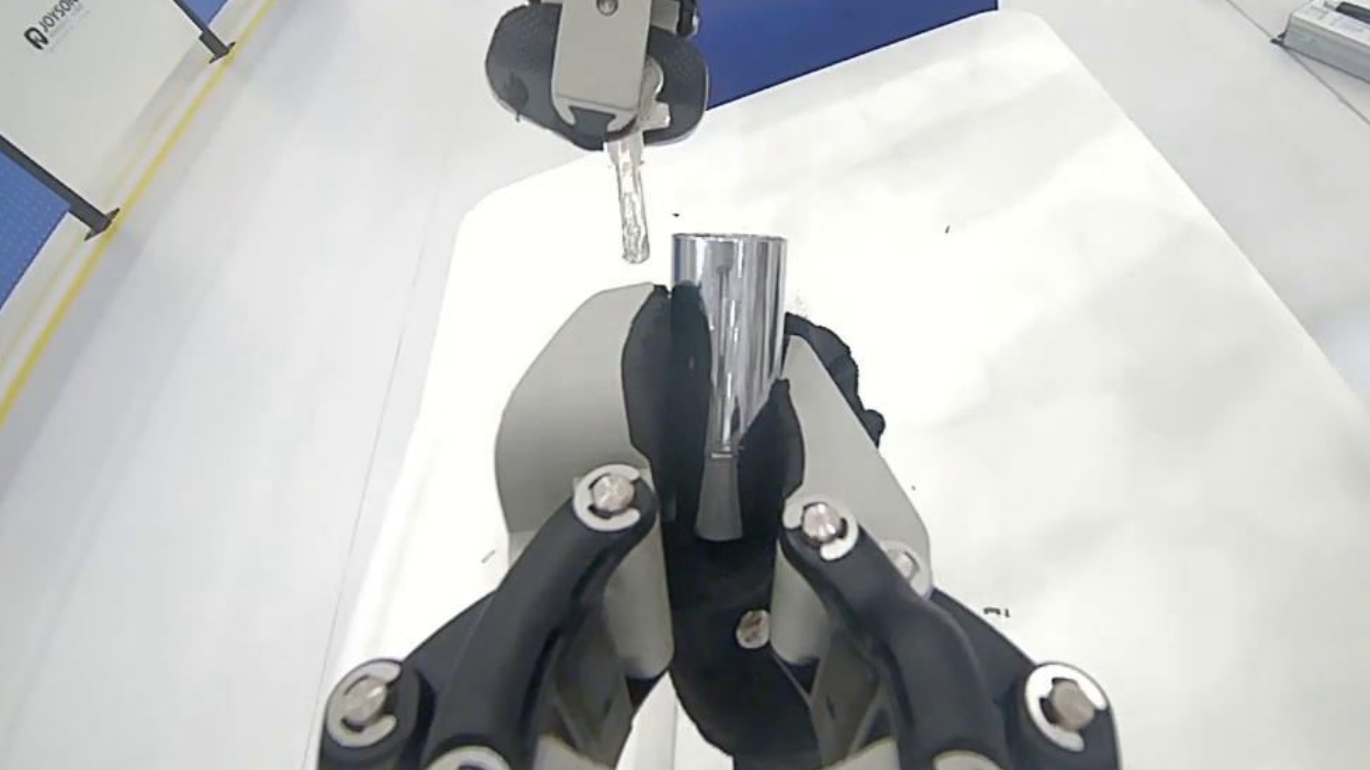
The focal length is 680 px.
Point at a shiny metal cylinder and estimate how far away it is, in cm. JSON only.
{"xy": [736, 275], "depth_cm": 10.1}
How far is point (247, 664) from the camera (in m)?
1.242
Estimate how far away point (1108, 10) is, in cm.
150.6
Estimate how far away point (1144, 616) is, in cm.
30.9
